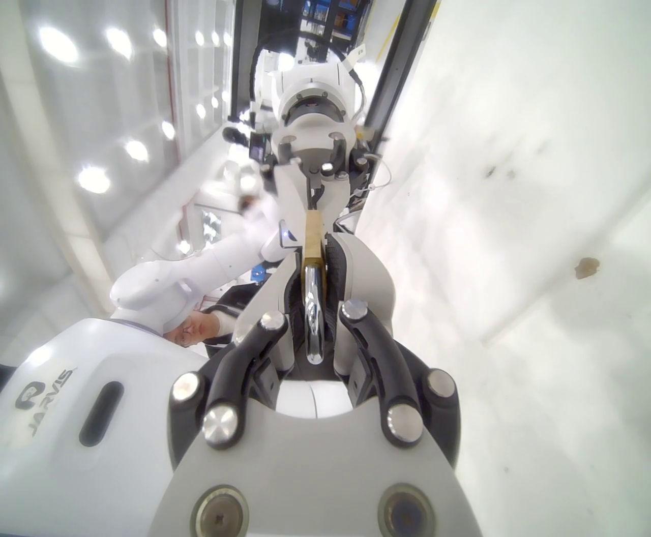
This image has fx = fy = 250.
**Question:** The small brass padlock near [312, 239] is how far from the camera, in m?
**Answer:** I'd estimate 0.112 meters.

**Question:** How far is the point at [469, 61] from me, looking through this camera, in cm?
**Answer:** About 26.7 centimeters from the camera.

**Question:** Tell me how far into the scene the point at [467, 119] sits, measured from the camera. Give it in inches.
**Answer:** Estimated at 10.2 inches.

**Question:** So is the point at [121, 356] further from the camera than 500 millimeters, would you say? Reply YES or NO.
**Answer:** NO

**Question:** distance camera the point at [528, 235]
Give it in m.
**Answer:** It's 0.174 meters away.

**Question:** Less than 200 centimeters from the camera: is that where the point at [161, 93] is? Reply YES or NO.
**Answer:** NO

